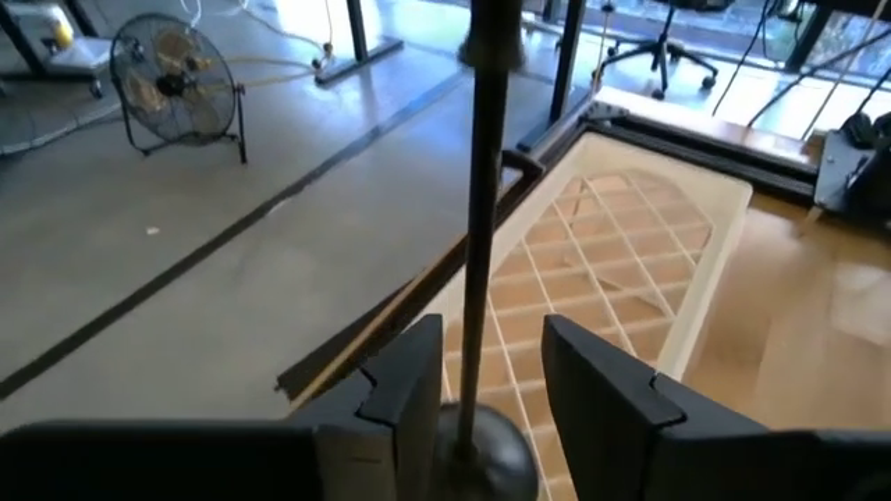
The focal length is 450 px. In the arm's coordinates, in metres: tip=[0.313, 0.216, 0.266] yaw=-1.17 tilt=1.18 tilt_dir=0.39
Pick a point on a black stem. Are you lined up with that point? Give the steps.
Black stem: pixel (486, 209)
Spot straight below the gripper: (491, 333)
Error right in the picture ≈ -0.003 m
Error up in the picture ≈ 0.007 m
Picture right, in the arm's axes = (cos(yaw), sin(yaw)) = (cos(-1.17), sin(-1.17)) = (0.390, -0.921)
Picture up, in the arm's axes = (-sin(yaw), cos(yaw)) = (0.921, 0.390)
Move = error right * picture right + error up * picture up = -0.003 * (0.390, -0.921) + 0.007 * (0.921, 0.390) = (0.005, 0.005) m
Goal = tip + move = (0.313, 0.216) + (0.005, 0.005) = (0.318, 0.221) m
Length of the move = sqrt(0.005^2 + 0.005^2) = 0.007 m
Lined up (within 0.02 m)? 0.007 < 0.02, so yes
